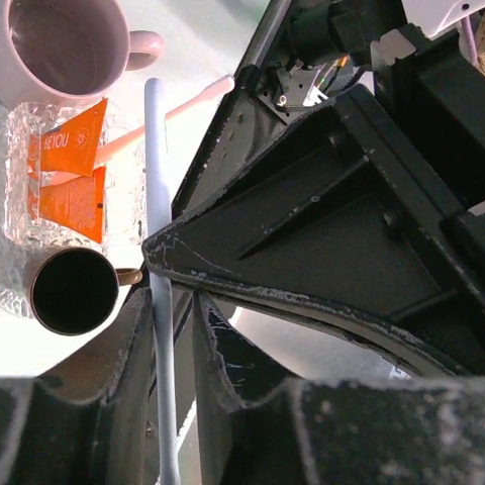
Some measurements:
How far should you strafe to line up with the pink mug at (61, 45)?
9.8 centimeters left or so.
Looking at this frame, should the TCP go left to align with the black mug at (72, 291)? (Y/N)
Y
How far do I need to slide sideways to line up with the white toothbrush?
0.7 centimeters left, approximately.
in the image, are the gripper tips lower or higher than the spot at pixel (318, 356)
In the image, the gripper tips appear higher than the spot at pixel (318, 356).
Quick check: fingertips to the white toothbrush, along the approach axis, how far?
Approximately 4.2 centimeters.
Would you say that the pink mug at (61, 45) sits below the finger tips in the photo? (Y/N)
N.
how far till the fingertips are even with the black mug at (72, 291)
Around 12.7 centimeters forward.
